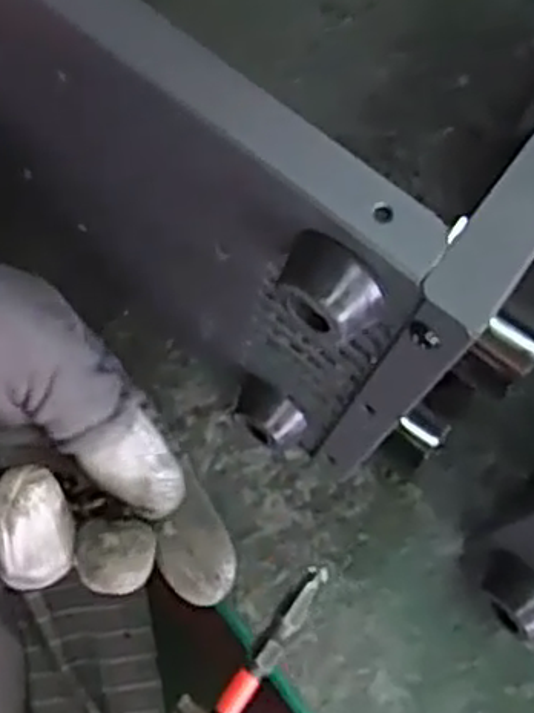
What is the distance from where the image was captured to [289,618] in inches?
8.99

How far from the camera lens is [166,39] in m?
0.207

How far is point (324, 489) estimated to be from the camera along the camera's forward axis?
0.332 m

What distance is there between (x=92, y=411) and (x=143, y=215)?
56 millimetres

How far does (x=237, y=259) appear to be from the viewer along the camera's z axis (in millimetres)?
249

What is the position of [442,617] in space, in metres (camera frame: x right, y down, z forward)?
(0.054, 0.079, 0.328)

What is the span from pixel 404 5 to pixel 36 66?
0.698ft

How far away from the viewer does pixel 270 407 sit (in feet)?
1.021

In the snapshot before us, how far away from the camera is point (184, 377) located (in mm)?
338

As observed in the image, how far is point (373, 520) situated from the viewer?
1.096 ft

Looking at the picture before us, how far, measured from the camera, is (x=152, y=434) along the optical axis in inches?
11.05

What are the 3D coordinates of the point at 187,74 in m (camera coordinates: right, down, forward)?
(-0.018, -0.063, 0.205)

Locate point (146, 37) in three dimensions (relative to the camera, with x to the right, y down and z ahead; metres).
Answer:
(-0.028, -0.073, 0.206)

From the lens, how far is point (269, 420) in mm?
311

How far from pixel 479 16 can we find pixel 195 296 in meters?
0.200
